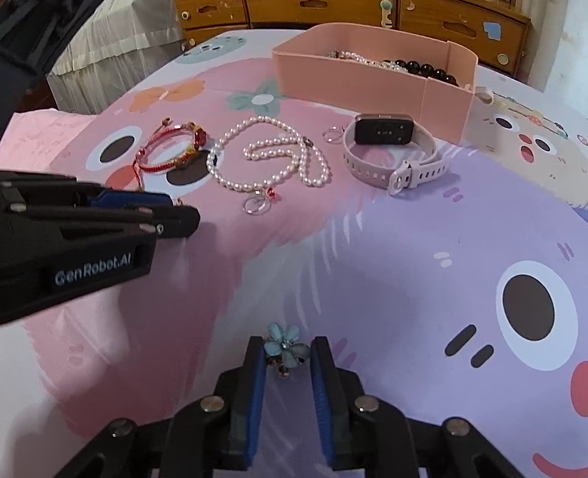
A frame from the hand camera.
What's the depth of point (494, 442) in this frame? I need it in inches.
Around 3.7 inches.
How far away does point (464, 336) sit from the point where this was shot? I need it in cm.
I'd say 12.6 centimetres.
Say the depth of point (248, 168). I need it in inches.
Looks like 8.2 inches.
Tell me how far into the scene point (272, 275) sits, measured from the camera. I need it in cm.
About 15.7 centimetres.
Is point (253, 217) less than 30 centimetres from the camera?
Yes
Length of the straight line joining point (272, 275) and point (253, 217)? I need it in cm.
My estimate is 4.2 centimetres.
